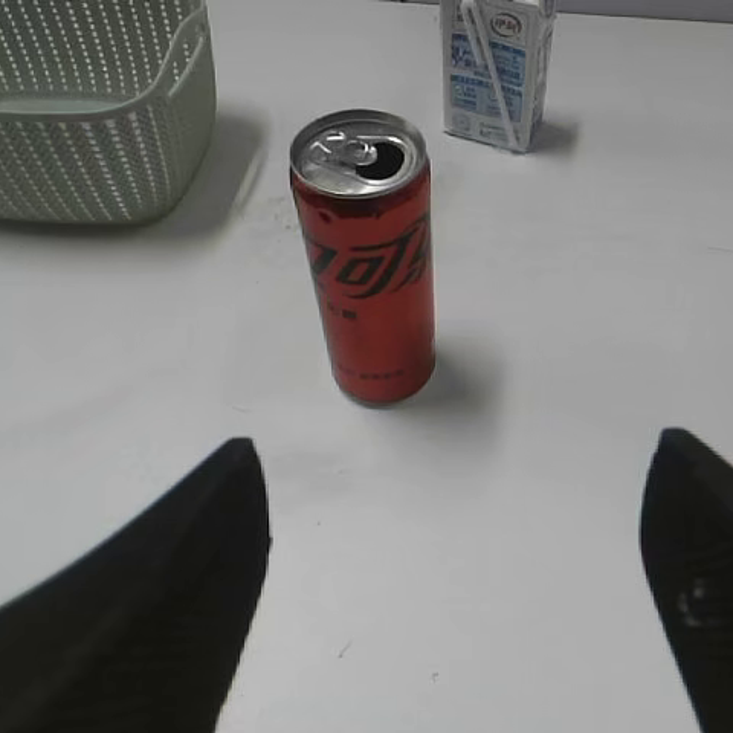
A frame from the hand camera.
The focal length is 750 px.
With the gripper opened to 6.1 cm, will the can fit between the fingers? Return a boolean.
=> True
